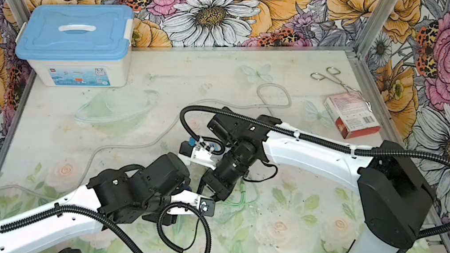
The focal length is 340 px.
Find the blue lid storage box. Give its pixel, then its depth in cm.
(62, 57), 99.0 cm
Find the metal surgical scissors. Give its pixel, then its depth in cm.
(333, 72), 117.1 cm
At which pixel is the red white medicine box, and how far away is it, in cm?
(353, 117), 100.2 cm
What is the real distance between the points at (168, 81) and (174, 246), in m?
0.61
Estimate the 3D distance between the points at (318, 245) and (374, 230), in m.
0.38
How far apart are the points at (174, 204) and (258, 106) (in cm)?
51.4
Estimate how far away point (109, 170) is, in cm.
57.8
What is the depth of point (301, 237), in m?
0.83
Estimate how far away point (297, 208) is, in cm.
87.3
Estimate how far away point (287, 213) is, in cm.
86.8
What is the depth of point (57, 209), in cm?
48.1
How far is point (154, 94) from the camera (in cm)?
111.6
